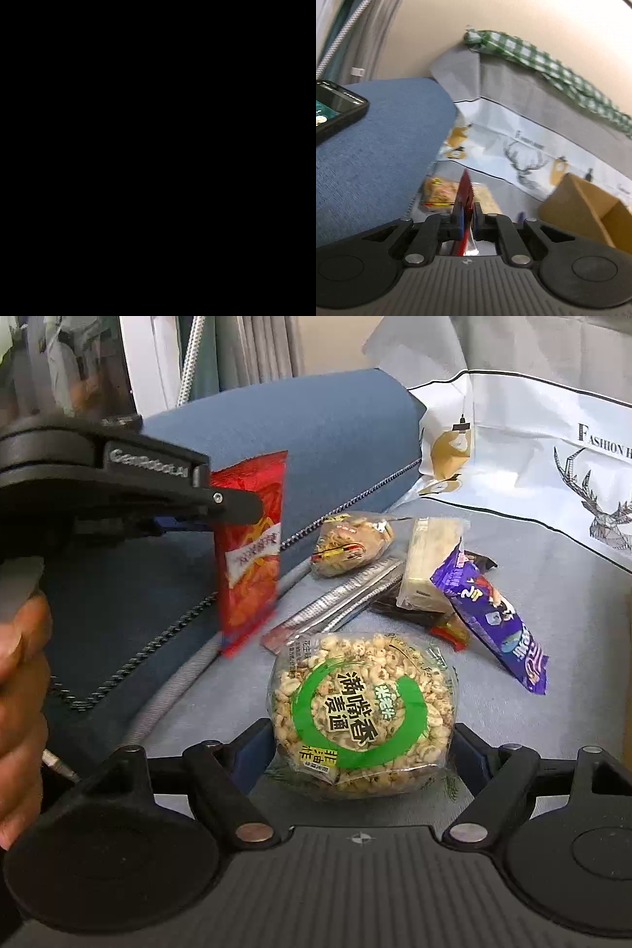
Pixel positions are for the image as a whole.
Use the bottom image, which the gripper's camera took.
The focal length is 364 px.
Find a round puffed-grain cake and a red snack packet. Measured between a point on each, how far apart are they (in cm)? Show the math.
Round puffed-grain cake: at (362, 713), depth ~ 12.1 cm
Red snack packet: at (250, 549), depth ~ 19.7 cm
Difference across the image ~ 10.0 cm
Depth difference = 19.7 - 12.1 = 7.6 cm
Distance = sqrt(difference across the image**2 + depth difference**2) = sqrt(10.0**2 + 7.6**2) = 12.6 cm
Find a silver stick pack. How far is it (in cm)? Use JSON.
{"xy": [341, 601], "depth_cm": 28.4}
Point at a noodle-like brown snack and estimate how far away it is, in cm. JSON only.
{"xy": [351, 542], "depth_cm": 29.4}
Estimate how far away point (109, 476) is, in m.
0.080
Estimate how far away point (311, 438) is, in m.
0.283
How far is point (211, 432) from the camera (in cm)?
22.1
